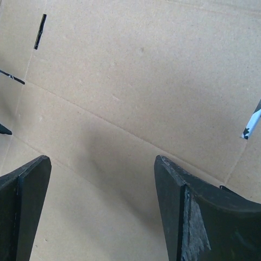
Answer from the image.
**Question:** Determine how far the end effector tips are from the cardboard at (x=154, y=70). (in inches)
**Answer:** around 2.7 in

